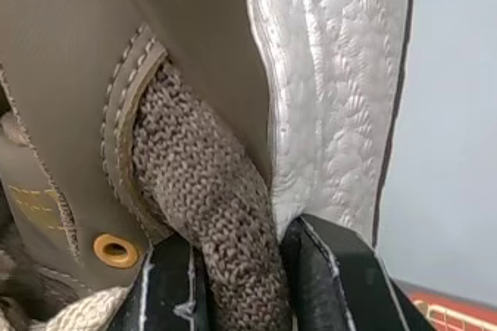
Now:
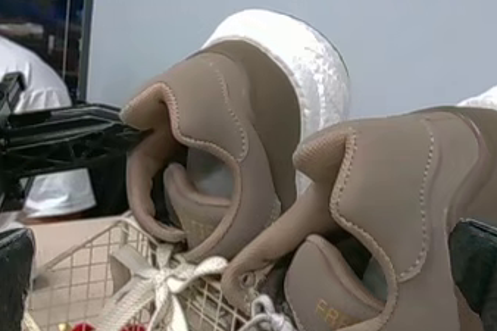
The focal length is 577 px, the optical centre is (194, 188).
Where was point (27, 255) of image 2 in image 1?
on the gripper
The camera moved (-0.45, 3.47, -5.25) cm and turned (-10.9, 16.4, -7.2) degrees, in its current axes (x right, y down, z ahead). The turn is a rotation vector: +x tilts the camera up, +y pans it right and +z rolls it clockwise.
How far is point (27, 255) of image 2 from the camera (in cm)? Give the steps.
In image 1: it moves with the camera, so can't triangulate
Depth ≈ 9.7 cm
